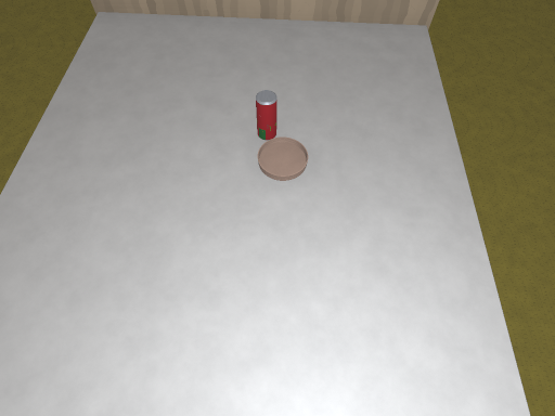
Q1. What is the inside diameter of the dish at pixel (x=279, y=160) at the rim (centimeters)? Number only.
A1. 13

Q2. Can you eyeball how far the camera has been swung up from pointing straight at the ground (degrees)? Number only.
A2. 32

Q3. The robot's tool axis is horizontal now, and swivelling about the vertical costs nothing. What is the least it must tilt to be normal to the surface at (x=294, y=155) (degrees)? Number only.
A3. 90

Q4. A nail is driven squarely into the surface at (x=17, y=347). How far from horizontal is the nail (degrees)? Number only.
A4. 90

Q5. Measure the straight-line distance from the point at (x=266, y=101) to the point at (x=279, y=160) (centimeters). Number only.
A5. 16

